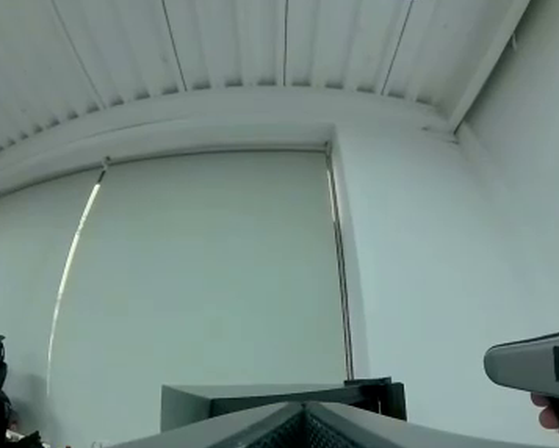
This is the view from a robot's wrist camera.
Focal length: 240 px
Comparing the spot at pixel (196, 301) with the spot at pixel (331, 209), the nearer to the camera is the spot at pixel (196, 301).
The spot at pixel (349, 155) is at a depth of 1.79 m.
The camera sees the spot at pixel (279, 71) at a depth of 2.07 m.
Of the spot at pixel (215, 257) and the spot at pixel (370, 270), the one farther from the camera is the spot at pixel (215, 257).
